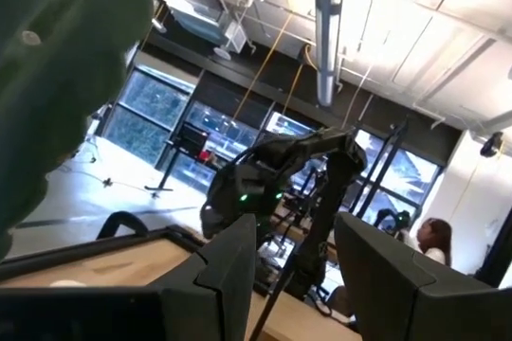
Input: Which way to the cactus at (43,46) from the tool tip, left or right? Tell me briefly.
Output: Left, I think.
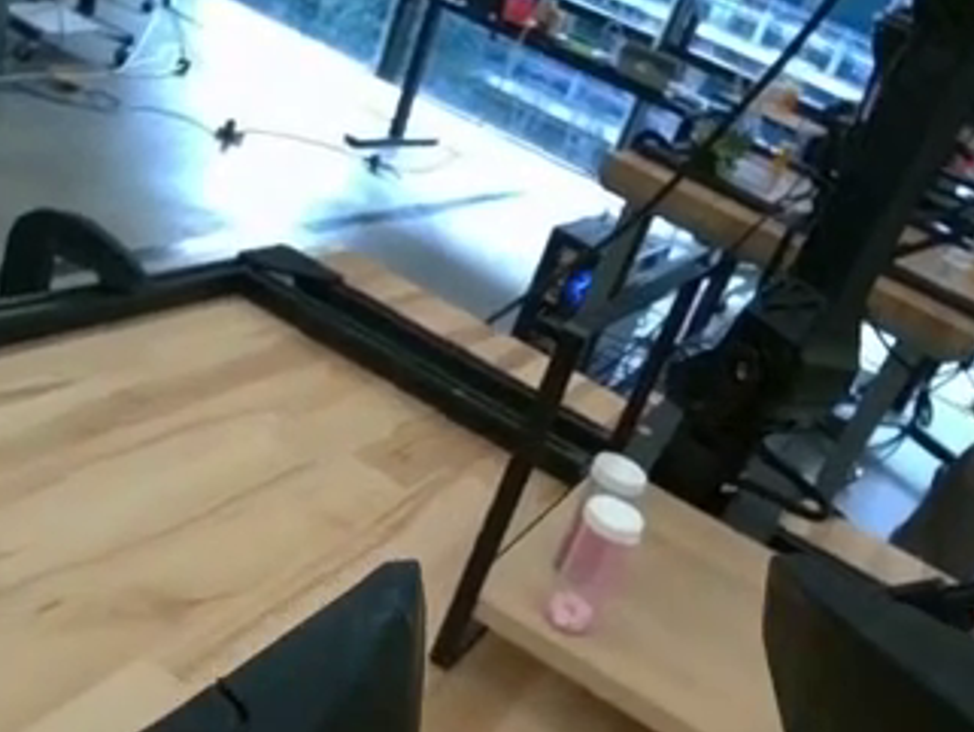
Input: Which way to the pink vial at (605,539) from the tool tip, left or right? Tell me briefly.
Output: Right, I think.
